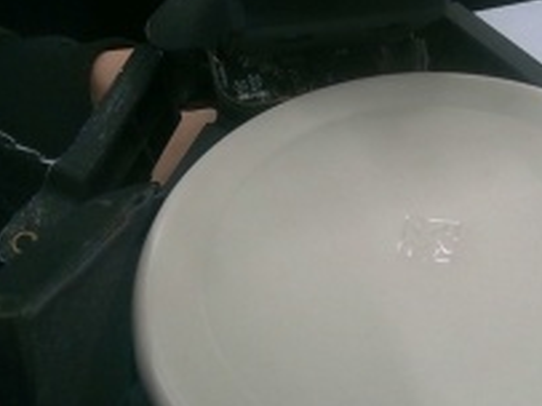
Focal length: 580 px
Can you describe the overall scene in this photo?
A round, pale disc-like object, such as a plate or lid, fills much of the view and has a faint shiny mark on its surface. Behind it are dark, worn-looking structures with a few pinkish-tan pieces among them. The scene is dimly lit and somewhat blurry.
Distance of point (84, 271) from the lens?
71 mm
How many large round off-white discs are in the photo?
There is one large round off-white disc.
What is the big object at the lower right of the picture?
It is a round, off-white disc that looks like a plate or lid.
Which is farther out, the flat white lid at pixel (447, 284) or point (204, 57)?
Point (204, 57)
